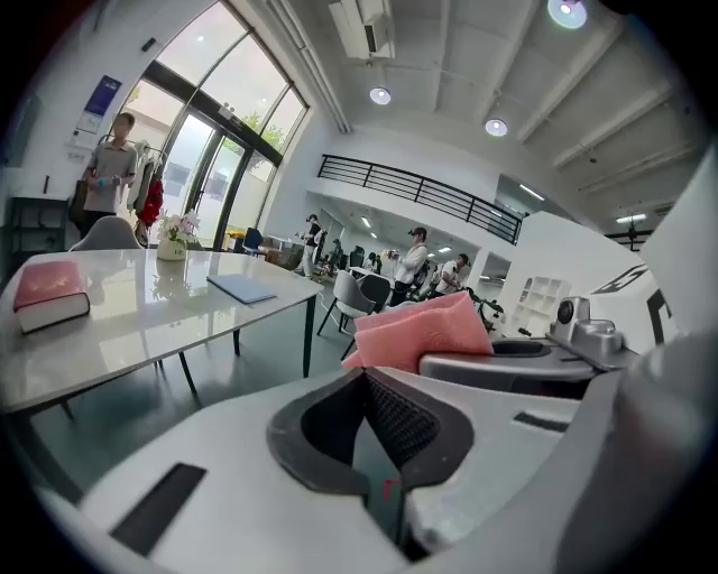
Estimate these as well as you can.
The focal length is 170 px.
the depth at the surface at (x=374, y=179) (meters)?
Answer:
About 4.36 m from the camera.
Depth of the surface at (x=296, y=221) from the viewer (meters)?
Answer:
Estimated at 4.78 m.
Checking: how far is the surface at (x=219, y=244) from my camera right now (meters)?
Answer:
The surface at (x=219, y=244) sits about 2.91 m away.
